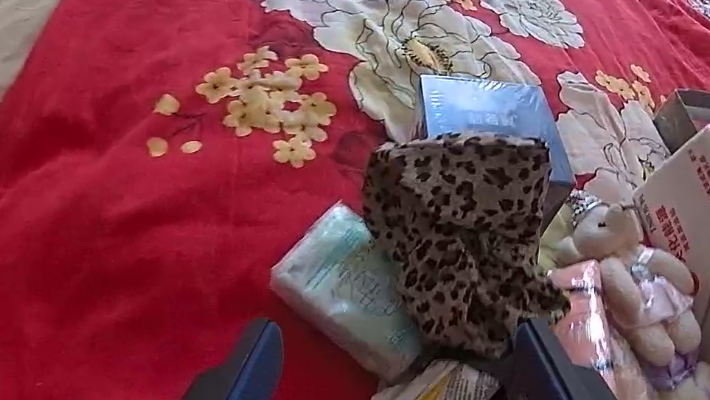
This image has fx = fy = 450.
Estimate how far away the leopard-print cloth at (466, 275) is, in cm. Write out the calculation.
Real span ≈ 8.8 cm
Endpoints: (450, 134), (476, 353)
Span in the image = √((476 − 450)² + (353 − 134)²) = 221 px
Depth = focal length × real span / span in the image = 450 × 8.8 / 221 = 17.9 cm
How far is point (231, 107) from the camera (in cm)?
26.1
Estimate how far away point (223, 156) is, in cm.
24.1
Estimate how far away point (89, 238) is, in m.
0.193
